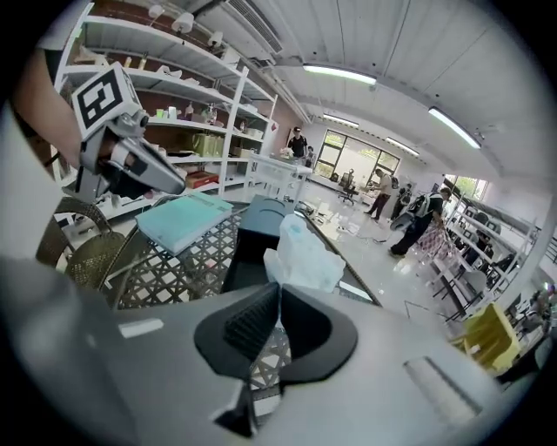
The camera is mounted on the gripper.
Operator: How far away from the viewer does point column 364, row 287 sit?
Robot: 30 cm
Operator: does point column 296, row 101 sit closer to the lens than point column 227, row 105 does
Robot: no
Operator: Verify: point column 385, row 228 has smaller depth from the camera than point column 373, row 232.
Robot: no
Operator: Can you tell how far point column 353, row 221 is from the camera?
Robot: 277 cm
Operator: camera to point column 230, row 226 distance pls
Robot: 40 cm
